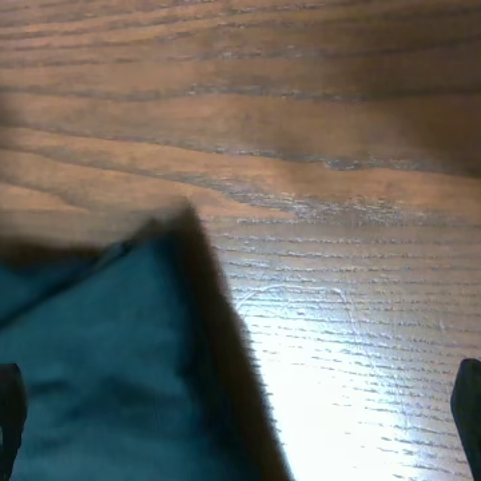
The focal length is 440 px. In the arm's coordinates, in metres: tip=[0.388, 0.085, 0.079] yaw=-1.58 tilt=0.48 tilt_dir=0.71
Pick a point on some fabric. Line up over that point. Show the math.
Fabric: at (92, 321)
Where the gripper would land: (305, 308)
Offset right in the image ≈ -0.098 m
Offset up in the image ≈ -0.012 m
Image right, in the arm's axes = (cos(yaw), sin(yaw)) = (cos(-1.58), sin(-1.58)) = (-0.009, -1.000)
Image up, in the arm's axes = (-sin(yaw), cos(yaw)) = (1.000, -0.009)
Move = offset right · image right + offset up · image up = -0.098 · (-0.009, -1.000) + (-0.012) · (1.000, -0.009) = (-0.011, 0.098) m
Goal = tip + move = (0.388, 0.085) + (-0.011, 0.098) = (0.377, 0.183) m
Distance to move = √((-0.011)² + 0.098²) = 0.099 m
Lined up before the move (within 0.02 m)? 0.099 ≥ 0.02, so no
